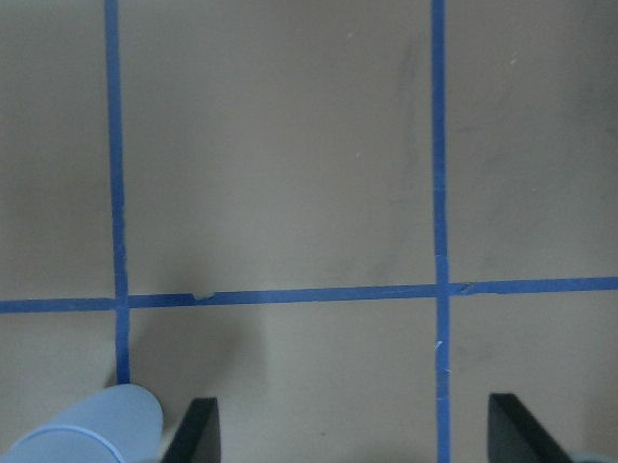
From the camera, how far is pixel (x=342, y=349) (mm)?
Somewhere near 387 mm.

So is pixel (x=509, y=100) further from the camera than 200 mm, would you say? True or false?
True.

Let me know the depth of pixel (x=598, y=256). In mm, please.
It's 380 mm away.

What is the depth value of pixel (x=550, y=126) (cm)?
Pixel (x=550, y=126) sits about 37.6 cm away.

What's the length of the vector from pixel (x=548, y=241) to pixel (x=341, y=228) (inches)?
Approximately 6.2 in.

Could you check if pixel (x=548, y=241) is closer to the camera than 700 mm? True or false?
True.

